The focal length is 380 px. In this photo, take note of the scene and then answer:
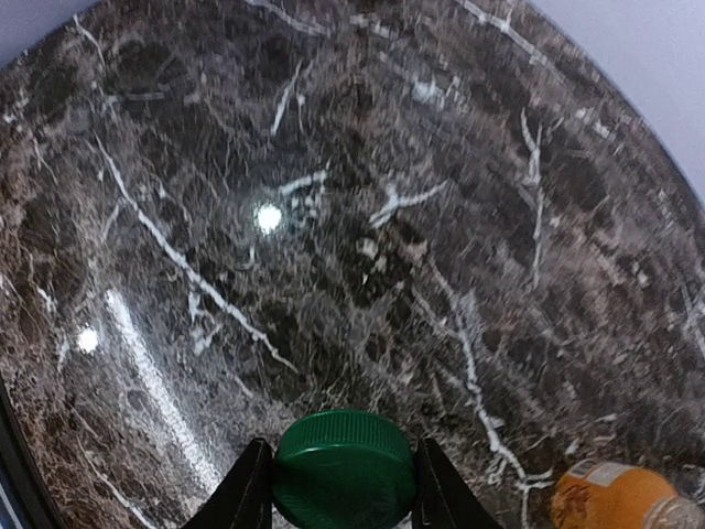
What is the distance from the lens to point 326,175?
0.927ft

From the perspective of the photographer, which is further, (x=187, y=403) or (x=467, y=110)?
(x=467, y=110)

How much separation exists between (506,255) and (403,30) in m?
0.248

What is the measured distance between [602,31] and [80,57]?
0.625 metres

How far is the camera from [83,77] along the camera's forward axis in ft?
1.021

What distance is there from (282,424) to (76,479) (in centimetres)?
18.0

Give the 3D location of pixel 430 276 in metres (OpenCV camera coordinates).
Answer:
(0.063, 0.007, 0.264)

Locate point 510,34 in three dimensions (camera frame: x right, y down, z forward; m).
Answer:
(0.189, -0.259, 0.341)

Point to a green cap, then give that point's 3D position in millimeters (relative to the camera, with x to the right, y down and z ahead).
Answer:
[344,468], at (1, 49, 83)

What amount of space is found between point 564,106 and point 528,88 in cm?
4.3

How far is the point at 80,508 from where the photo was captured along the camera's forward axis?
0.670 feet

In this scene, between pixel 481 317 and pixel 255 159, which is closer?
pixel 481 317

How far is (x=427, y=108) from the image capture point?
11.96 inches

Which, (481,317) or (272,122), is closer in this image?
(481,317)

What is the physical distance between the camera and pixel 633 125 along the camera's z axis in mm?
319

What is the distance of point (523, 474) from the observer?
0.227 m

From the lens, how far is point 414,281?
263mm

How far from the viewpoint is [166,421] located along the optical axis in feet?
0.755
